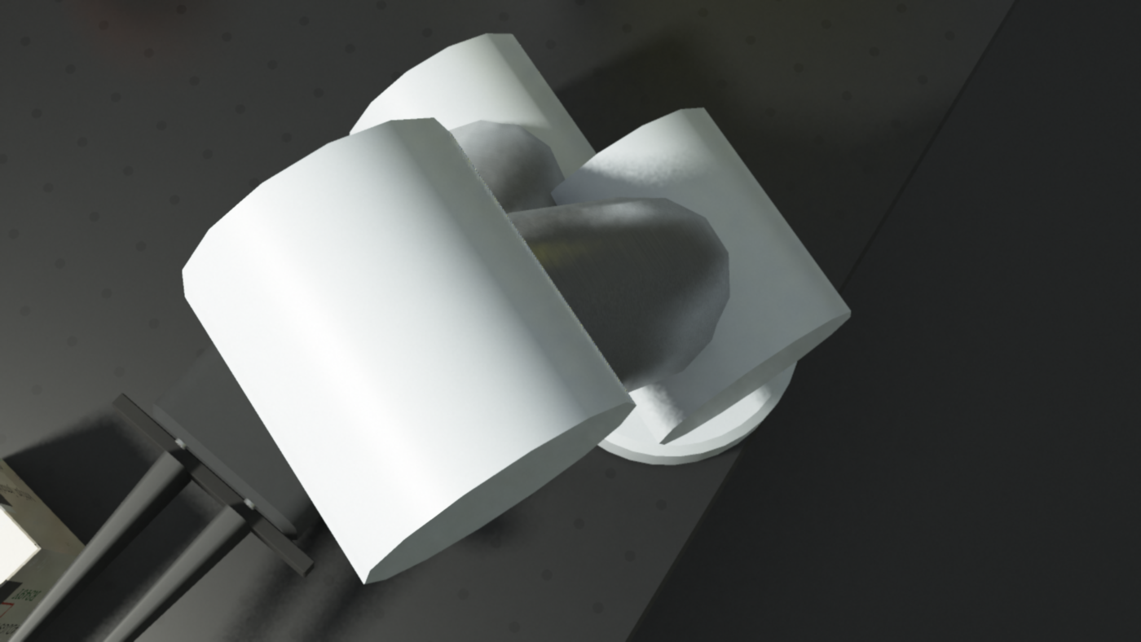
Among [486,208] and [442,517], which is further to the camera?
[486,208]

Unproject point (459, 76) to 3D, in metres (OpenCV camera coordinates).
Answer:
(-0.044, -0.095, 0.578)

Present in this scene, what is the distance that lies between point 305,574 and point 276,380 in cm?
20.1

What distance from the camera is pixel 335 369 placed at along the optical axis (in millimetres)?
363

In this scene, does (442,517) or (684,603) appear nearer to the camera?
(442,517)

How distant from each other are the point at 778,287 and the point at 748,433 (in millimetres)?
141

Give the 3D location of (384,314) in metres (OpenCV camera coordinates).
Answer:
(-0.046, -0.002, 0.362)

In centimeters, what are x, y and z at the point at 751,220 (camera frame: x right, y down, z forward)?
(6.4, -3.6, 52.3)

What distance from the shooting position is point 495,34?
0.596 metres

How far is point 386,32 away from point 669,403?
0.269m

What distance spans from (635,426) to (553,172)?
0.122 meters

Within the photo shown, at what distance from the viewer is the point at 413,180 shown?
0.377 meters

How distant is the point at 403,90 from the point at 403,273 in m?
0.229

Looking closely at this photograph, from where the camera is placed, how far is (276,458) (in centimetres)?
54.4

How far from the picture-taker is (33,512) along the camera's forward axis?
610mm

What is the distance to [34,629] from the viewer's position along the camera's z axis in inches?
20.81

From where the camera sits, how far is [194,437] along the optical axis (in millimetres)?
542

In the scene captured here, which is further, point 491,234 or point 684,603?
point 684,603

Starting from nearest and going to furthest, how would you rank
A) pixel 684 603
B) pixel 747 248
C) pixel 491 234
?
1. pixel 491 234
2. pixel 747 248
3. pixel 684 603

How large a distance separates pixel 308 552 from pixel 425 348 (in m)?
0.305

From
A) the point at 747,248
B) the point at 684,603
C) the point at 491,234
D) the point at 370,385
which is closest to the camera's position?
the point at 370,385

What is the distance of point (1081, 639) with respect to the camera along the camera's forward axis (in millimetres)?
1347

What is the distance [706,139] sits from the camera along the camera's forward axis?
533 millimetres
